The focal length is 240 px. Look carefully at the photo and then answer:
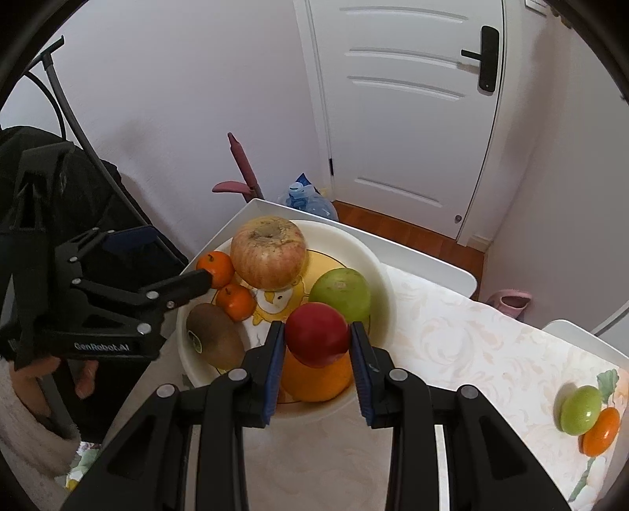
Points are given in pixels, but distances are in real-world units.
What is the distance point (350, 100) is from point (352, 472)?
115.8cm

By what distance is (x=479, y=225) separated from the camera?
3.231ft

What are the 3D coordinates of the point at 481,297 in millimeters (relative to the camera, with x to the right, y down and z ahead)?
(768, 138, 918)

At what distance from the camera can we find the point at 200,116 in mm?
557

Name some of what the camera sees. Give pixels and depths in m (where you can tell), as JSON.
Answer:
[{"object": "green fruit", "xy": [581, 409]}, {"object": "red plum-like fruit", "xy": [317, 334], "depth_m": 0.105}, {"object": "orange", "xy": [315, 381], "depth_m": 0.148}]

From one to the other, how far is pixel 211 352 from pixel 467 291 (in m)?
0.238

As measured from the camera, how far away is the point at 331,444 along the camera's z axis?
15.5cm

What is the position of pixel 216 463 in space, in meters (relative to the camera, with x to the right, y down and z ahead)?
(-0.024, 0.048, 0.041)

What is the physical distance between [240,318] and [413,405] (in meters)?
0.180

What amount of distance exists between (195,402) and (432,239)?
1316mm

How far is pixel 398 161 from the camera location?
1005 mm

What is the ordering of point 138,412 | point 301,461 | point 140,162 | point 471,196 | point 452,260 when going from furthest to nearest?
point 452,260, point 471,196, point 140,162, point 301,461, point 138,412

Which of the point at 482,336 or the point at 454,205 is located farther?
the point at 454,205

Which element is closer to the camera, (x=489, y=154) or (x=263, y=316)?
(x=263, y=316)

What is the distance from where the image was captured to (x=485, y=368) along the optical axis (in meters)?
0.167

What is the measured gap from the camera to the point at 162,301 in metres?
0.114

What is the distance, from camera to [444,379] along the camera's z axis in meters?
0.171

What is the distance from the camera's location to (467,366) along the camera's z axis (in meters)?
0.172
